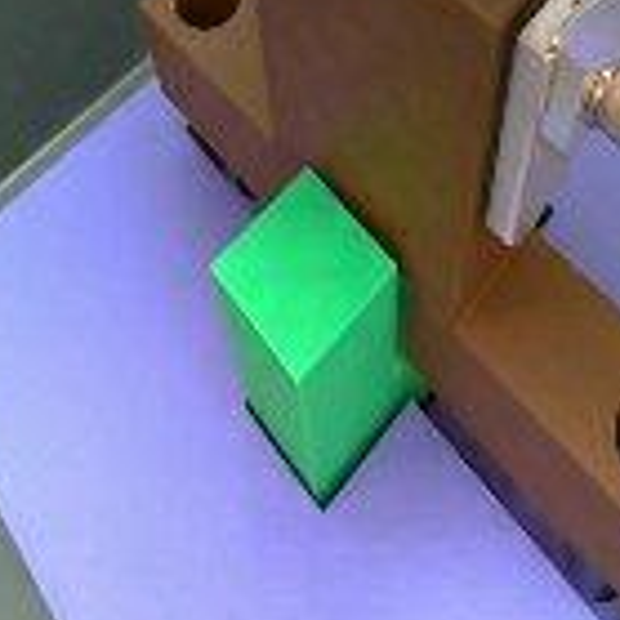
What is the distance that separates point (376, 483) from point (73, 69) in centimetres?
20.7

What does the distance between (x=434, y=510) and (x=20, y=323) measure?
131mm

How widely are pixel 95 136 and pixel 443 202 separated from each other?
6.10 inches

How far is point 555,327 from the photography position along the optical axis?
6.15 inches

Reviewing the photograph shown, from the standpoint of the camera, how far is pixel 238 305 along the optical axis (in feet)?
0.506

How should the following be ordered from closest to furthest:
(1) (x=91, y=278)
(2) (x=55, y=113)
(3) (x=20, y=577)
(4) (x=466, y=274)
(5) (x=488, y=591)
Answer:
(4) (x=466, y=274) < (5) (x=488, y=591) < (1) (x=91, y=278) < (3) (x=20, y=577) < (2) (x=55, y=113)

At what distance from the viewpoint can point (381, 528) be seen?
188 mm

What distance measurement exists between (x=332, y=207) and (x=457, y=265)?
0.034m

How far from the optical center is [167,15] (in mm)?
202

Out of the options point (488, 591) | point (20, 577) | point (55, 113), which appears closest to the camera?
point (488, 591)

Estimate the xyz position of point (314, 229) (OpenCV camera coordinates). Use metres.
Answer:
(0.001, -0.014, 0.159)

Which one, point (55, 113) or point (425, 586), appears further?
point (55, 113)

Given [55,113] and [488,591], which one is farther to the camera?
[55,113]

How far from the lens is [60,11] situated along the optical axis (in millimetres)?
298

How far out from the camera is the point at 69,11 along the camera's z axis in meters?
0.300

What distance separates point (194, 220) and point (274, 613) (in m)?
0.096

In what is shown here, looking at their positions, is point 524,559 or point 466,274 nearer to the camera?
point 466,274

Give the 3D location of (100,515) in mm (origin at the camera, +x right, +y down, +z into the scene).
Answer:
(-56, 41, 195)

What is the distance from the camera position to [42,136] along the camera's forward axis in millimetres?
313

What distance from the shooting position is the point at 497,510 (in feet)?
0.613

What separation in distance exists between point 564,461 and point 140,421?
0.382ft

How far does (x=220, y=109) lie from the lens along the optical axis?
0.651ft

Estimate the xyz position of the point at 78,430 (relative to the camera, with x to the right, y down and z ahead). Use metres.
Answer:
(-0.065, 0.025, 0.204)
